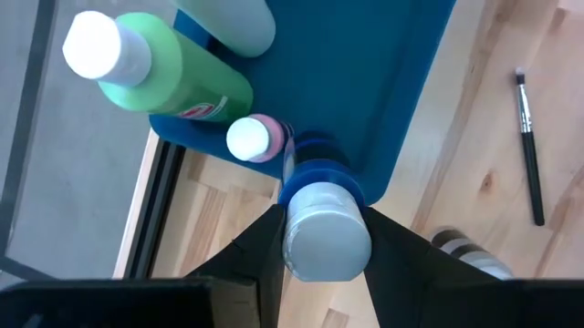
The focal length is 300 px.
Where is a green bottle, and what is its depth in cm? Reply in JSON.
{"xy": [159, 76], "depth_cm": 14.4}
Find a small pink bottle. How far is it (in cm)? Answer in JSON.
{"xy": [258, 135], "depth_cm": 18.0}
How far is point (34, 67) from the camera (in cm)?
121.8
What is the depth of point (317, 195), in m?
0.10
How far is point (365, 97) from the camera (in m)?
0.27
